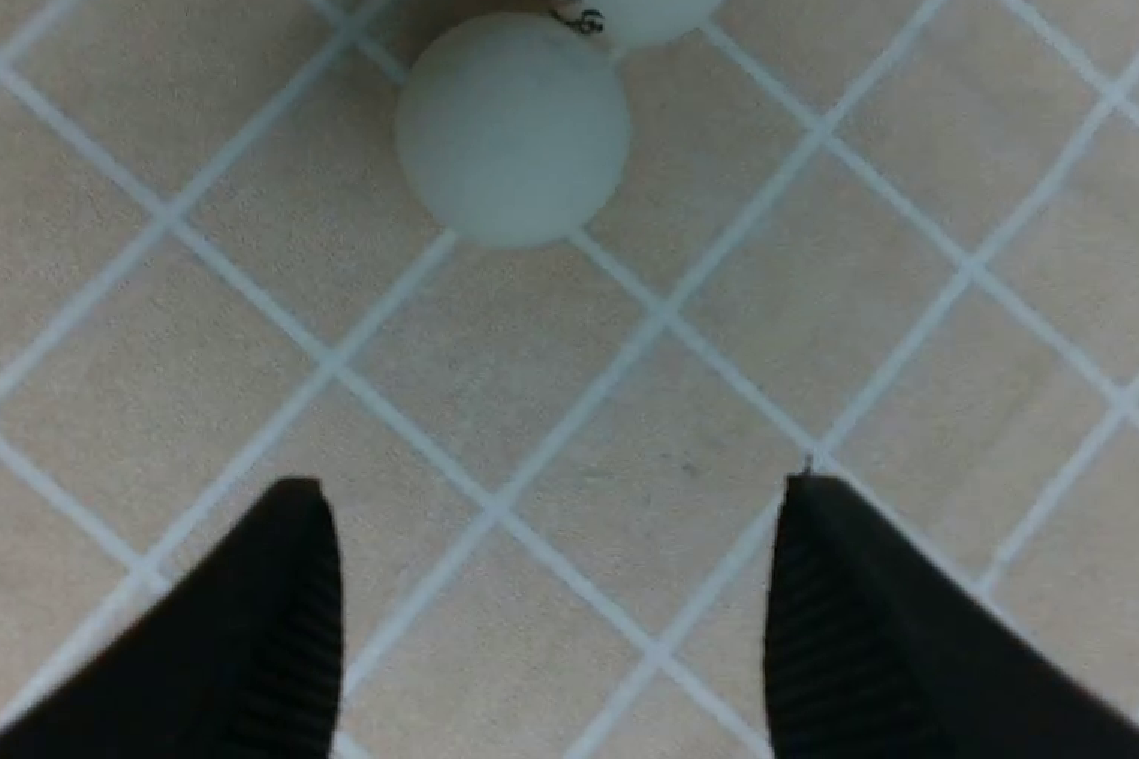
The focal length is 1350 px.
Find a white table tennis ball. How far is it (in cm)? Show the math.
Pixel: (515, 113)
Endpoints: (395, 130), (629, 130)
Apparent size = 629 − 395 = 234 px
Real size ≈ 3.9 cm
Distance = focal length × real size ÷ apparent size = 1350 × 3.9 ÷ 234 = 22.5 cm
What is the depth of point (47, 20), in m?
0.236
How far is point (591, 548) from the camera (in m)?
0.240
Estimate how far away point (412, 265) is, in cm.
24.2
